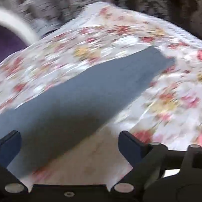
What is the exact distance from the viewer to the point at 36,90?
0.892 feet

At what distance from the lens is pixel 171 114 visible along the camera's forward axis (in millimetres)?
191

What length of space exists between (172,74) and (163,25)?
5.51 inches

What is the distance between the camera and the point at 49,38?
16.13 inches

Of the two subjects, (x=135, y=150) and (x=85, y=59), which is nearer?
(x=135, y=150)

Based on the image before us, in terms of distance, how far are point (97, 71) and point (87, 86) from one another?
1.28 inches

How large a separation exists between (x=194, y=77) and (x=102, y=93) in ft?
0.402

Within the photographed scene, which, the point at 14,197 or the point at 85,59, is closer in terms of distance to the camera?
the point at 14,197

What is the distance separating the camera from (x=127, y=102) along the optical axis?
215 mm

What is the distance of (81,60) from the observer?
304 millimetres

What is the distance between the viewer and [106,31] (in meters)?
0.358

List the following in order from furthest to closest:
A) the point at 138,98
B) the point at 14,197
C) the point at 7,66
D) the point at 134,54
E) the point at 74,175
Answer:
the point at 7,66
the point at 134,54
the point at 138,98
the point at 74,175
the point at 14,197

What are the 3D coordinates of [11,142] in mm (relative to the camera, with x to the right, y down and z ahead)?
(-58, 29, 110)

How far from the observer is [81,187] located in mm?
60

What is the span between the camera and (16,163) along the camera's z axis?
183 mm

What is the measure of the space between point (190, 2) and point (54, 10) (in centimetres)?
35.4

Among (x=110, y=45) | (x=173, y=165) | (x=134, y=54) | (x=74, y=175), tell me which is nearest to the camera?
(x=173, y=165)

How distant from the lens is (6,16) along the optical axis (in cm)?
39.6

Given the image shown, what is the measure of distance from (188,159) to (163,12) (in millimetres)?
392

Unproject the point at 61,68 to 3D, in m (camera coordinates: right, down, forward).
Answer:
(-0.065, -0.054, 0.300)

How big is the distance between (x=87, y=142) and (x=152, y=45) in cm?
18.8

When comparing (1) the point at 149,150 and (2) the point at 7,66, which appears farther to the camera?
(2) the point at 7,66

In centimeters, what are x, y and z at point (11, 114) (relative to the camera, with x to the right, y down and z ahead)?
(-12.6, 2.0, 24.3)
